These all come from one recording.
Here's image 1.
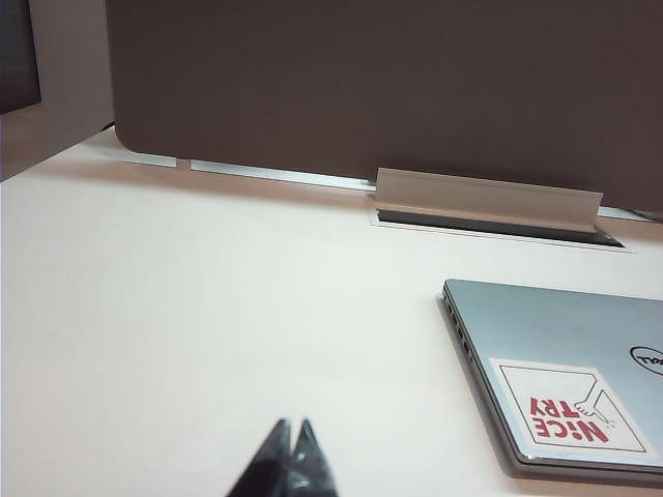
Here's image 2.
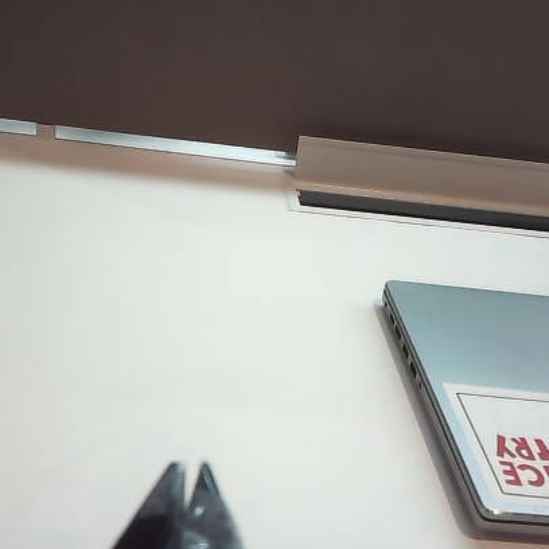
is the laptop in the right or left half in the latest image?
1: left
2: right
2: right
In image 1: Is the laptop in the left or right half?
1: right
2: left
1: right
